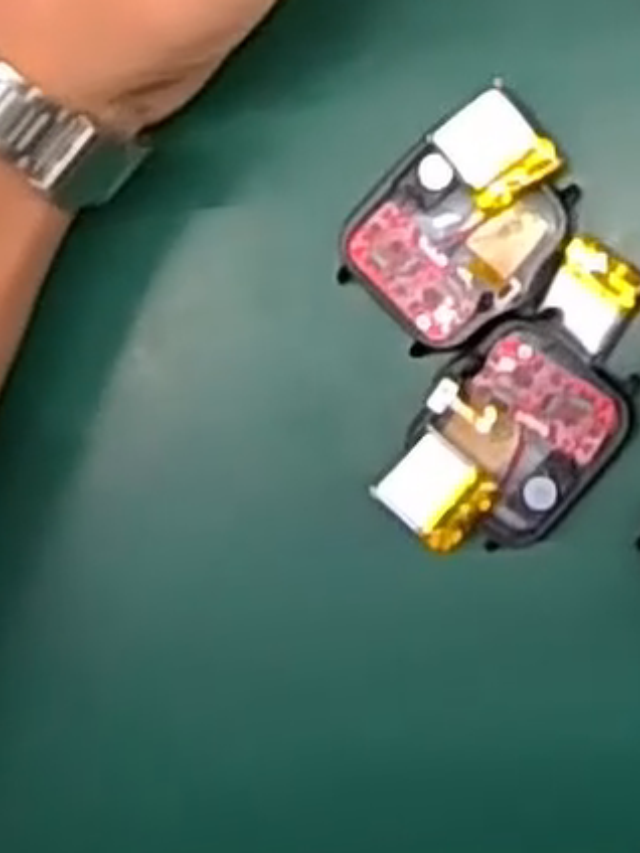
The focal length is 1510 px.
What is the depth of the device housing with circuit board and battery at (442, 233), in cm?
32.1
